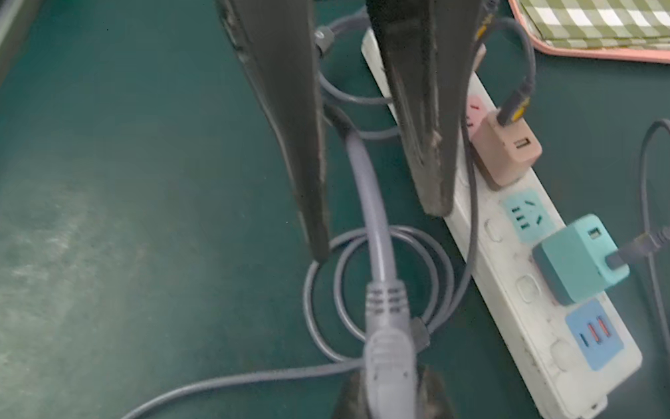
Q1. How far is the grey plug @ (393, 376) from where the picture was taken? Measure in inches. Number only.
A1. 3.7

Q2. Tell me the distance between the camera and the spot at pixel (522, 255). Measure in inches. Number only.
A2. 12.3

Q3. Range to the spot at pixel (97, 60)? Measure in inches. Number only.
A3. 13.2

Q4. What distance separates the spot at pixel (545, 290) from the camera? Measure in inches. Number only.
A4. 12.0

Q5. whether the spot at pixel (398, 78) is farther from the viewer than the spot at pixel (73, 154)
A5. No

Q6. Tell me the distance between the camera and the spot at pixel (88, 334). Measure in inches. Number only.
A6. 10.7

